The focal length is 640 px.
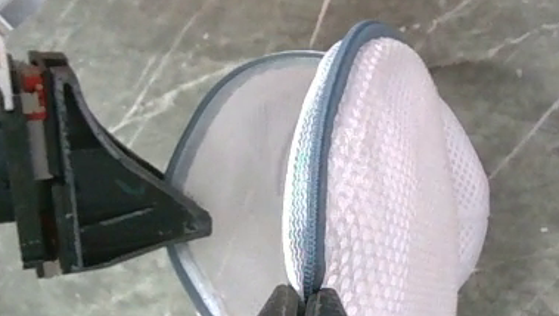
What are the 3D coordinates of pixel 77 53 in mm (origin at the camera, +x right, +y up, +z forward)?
(-186, 95, 624)

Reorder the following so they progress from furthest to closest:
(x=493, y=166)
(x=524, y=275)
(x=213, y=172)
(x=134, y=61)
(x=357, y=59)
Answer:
(x=134, y=61)
(x=493, y=166)
(x=524, y=275)
(x=213, y=172)
(x=357, y=59)

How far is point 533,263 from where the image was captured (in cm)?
38.1

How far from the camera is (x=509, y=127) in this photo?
41.4 centimetres

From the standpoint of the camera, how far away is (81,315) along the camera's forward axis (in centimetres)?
53.4

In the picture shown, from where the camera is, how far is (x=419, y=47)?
1.516 feet

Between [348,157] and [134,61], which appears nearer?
[348,157]

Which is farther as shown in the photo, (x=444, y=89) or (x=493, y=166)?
(x=444, y=89)

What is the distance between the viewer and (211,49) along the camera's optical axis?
550 millimetres

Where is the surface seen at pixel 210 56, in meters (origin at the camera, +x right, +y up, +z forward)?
(-0.056, 0.083, 0.549)

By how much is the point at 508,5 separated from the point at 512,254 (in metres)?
0.17

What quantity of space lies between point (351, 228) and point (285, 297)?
0.04m

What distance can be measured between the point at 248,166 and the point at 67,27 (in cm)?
37.5

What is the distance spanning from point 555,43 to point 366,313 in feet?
1.07

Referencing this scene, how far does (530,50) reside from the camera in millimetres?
423

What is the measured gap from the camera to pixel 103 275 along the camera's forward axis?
536 millimetres

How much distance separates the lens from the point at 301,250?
14.4 cm

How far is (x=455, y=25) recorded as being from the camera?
454 millimetres

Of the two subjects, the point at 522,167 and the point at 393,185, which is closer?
the point at 393,185

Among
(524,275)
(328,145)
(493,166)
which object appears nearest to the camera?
(328,145)

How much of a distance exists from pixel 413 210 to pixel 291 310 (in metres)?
0.07

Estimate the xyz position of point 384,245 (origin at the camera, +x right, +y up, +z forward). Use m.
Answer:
(0.028, -0.023, 0.168)

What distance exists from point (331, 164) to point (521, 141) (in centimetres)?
28.9
